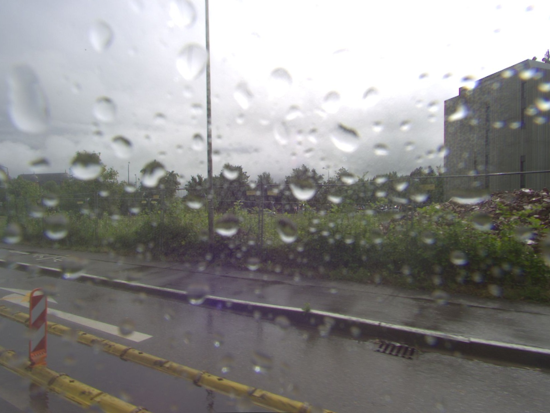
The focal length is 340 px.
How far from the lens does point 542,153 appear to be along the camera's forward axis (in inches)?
2306

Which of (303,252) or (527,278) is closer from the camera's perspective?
(527,278)

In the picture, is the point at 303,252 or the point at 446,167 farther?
the point at 446,167

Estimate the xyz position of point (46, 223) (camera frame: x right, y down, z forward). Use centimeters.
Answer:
(-951, 68, 1347)

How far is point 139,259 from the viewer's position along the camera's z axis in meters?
9.59

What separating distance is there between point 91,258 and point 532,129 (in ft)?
227

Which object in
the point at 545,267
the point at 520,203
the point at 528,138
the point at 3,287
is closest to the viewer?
the point at 545,267

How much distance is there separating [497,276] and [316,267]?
3296 mm

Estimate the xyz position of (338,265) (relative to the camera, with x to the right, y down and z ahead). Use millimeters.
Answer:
(1395, 1279, 7645)

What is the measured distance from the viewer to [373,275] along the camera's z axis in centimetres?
670

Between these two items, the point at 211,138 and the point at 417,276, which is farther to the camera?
the point at 211,138

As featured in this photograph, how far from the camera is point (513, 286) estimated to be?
591 cm

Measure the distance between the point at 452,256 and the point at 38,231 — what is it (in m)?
15.4

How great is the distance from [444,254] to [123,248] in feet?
30.8

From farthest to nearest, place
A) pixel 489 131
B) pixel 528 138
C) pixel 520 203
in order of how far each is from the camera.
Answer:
1. pixel 489 131
2. pixel 528 138
3. pixel 520 203

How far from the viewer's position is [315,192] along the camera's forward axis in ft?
232

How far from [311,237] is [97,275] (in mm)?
4992

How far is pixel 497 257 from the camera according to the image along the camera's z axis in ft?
19.8

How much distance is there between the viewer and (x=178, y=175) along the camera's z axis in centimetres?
6295

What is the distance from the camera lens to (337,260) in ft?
24.8

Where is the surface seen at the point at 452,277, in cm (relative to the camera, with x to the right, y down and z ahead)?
(326, 127, 642)

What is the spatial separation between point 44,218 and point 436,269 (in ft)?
47.2

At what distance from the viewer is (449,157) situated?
241 ft
